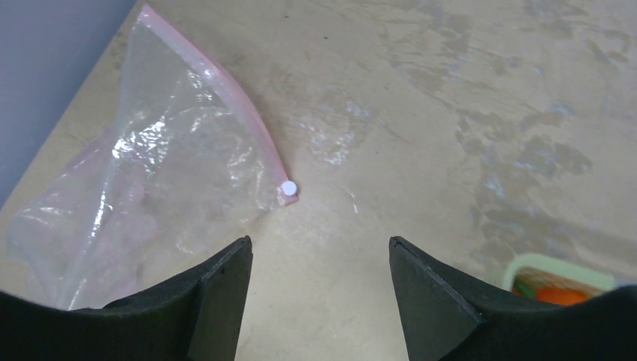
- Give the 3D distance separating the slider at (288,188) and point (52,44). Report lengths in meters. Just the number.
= 0.377
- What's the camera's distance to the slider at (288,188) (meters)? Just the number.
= 0.352
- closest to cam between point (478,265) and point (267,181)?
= point (478,265)
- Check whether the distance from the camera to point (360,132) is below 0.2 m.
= nope
